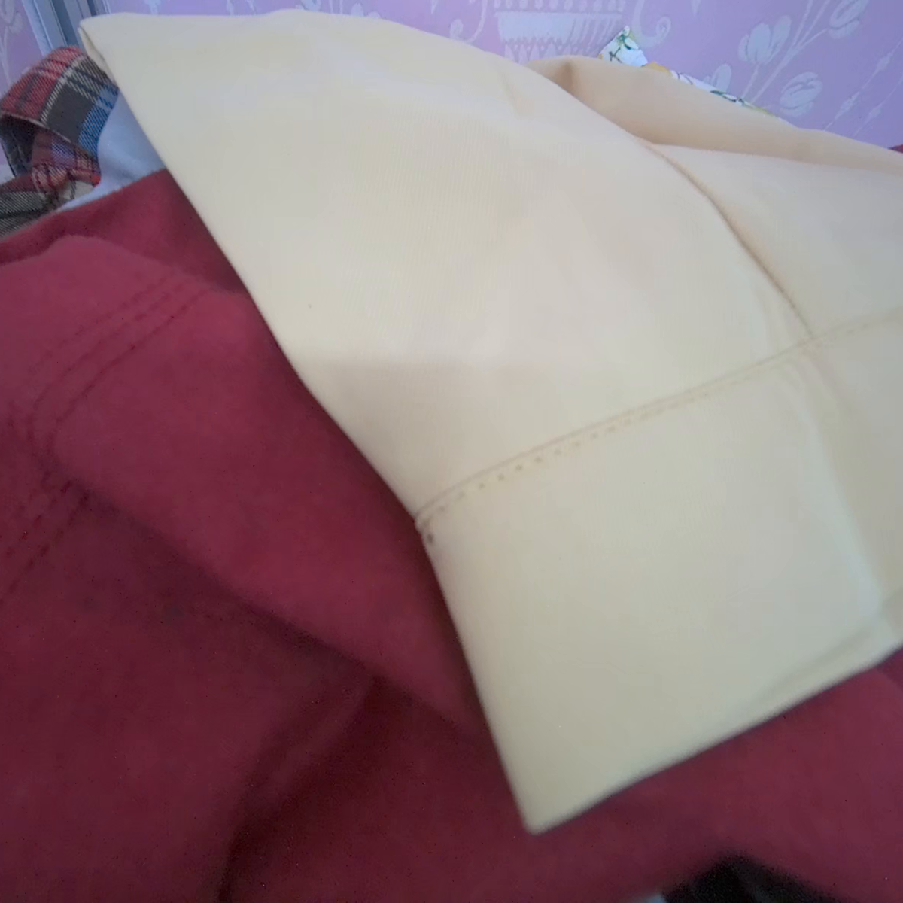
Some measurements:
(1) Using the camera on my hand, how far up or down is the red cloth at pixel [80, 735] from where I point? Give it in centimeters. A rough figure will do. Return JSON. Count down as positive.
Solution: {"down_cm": -3}
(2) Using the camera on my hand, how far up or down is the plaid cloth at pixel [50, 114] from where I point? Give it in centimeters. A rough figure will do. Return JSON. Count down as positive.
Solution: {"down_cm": -10}
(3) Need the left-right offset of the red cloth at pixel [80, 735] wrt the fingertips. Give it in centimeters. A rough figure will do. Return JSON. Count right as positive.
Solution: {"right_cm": -4}
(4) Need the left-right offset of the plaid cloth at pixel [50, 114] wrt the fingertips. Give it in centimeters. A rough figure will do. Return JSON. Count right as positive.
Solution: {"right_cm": -11}
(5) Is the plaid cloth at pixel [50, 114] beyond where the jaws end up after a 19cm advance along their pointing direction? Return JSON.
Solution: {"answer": false}
